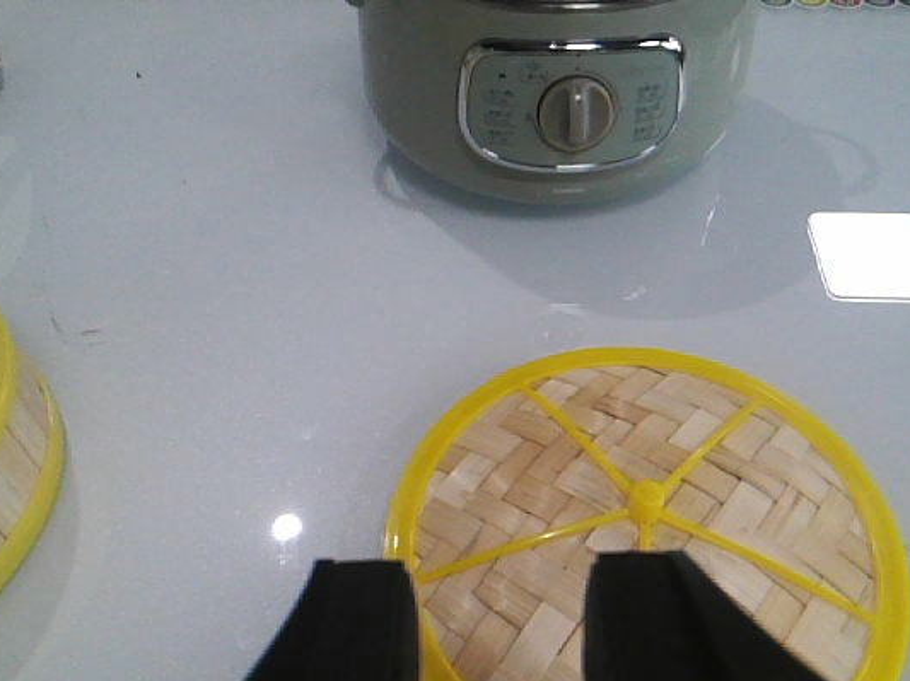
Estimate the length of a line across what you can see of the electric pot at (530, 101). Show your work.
True size: about 21.9 cm
Edge pixels: (369, 101), (735, 101)
Apparent size = 735 - 369 = 366 px
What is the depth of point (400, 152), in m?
0.568
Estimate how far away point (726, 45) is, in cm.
46.3
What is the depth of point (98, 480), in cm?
40.2
